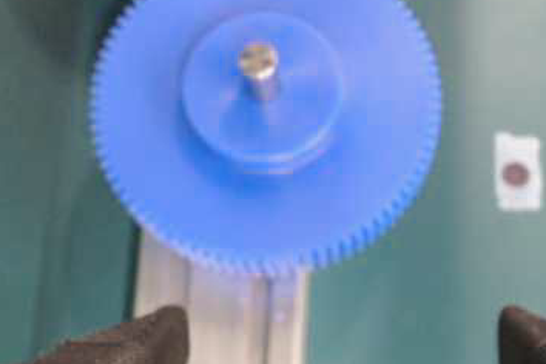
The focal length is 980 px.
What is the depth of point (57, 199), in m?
0.386
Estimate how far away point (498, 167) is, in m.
0.388
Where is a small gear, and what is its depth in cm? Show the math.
Location: (266, 105)
Edges: (91, 113), (440, 113)
Apparent size = 440 − 91 = 349 px
True size ≈ 11.9 cm
Distance = focal length × true size ÷ apparent size = 980 × 11.9 ÷ 349 = 33.4 cm
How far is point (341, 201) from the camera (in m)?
0.326
